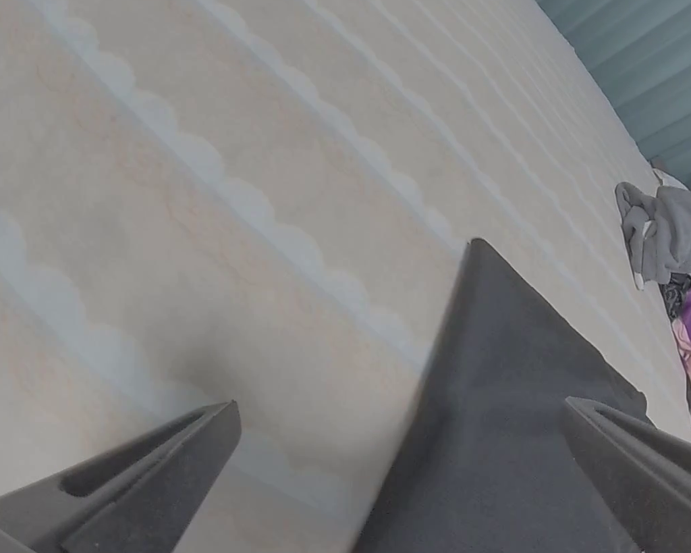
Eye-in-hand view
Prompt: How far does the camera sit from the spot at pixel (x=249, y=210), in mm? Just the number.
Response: 143

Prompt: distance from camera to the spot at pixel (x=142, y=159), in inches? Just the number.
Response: 4.9

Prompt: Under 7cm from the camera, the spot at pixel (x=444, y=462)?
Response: nope

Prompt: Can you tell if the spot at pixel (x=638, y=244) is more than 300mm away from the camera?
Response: yep

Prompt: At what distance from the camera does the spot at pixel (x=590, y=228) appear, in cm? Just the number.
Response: 34.6

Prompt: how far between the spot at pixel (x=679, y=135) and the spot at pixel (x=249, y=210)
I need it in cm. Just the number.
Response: 185.7

